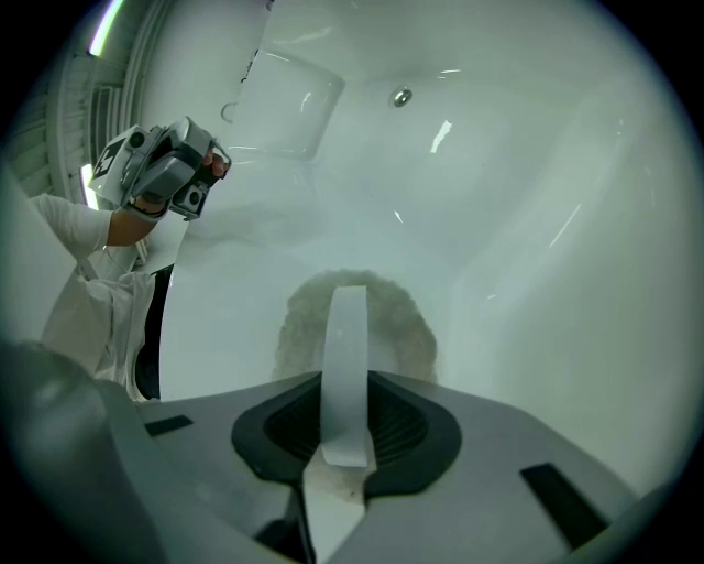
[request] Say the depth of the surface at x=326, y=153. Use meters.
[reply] Roughly 0.670 m.
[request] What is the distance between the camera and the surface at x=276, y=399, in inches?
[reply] I'd estimate 2.5 in.
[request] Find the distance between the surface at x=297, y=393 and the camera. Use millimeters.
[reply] It's roughly 69 mm from the lens.
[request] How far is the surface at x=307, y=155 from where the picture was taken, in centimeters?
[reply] Around 72.6 cm.
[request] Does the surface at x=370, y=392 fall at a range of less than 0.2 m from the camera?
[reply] yes
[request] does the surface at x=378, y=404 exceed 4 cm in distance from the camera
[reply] yes
